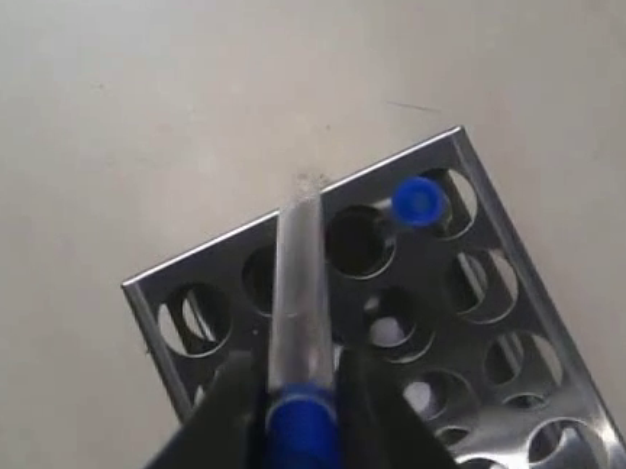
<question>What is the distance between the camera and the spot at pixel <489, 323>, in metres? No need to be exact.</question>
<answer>0.20</answer>
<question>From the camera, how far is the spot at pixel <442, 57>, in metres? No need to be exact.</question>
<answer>0.29</answer>
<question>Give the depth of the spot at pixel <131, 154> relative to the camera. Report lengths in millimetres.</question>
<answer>294</answer>
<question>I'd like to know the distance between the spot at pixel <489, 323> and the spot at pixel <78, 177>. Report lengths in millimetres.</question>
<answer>178</answer>
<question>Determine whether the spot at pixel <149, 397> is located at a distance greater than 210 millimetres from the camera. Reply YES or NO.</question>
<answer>YES</answer>
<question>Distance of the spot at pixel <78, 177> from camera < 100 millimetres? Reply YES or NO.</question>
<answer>NO</answer>
